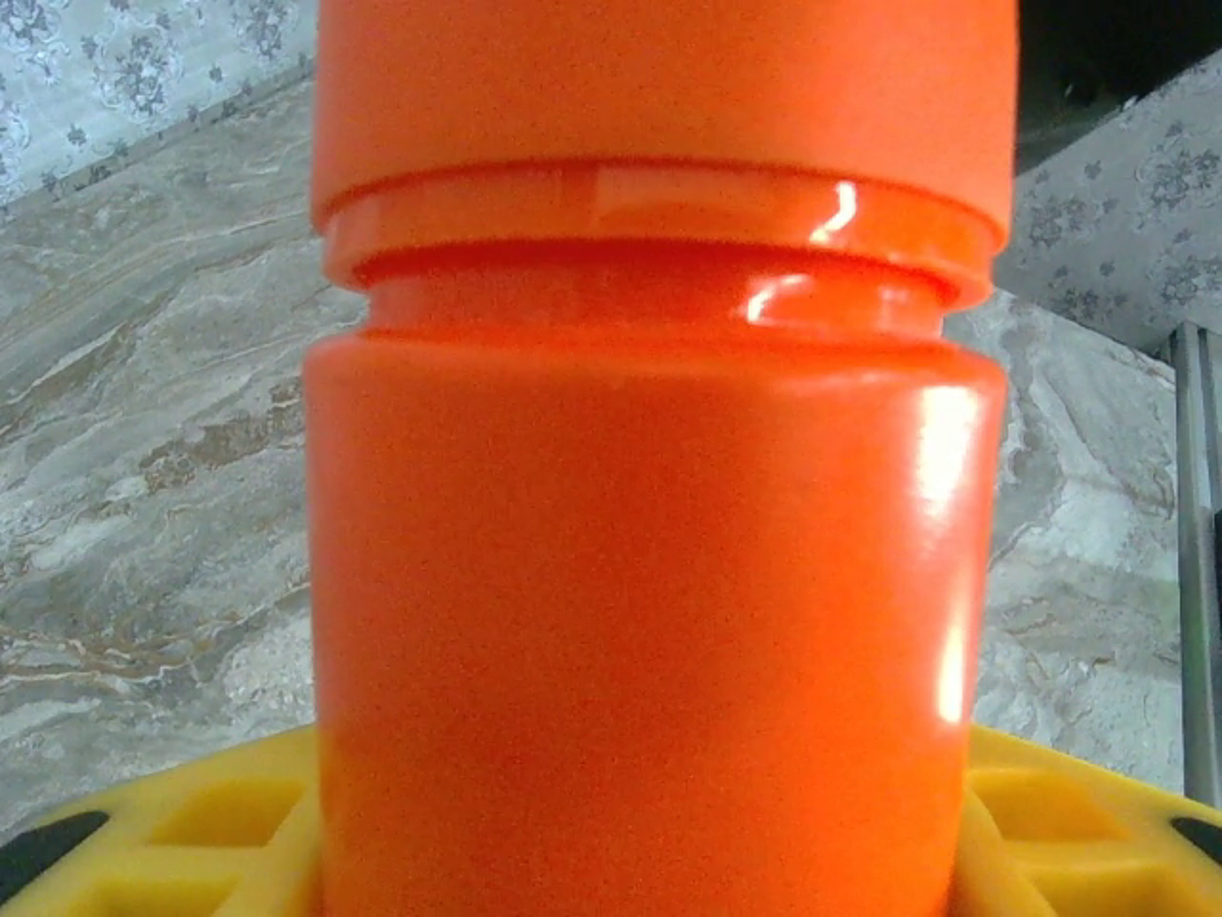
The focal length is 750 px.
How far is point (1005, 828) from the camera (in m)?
0.072
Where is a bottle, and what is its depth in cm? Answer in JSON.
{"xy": [650, 572], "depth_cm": 4.8}
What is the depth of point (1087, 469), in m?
0.488
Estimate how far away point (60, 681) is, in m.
0.294
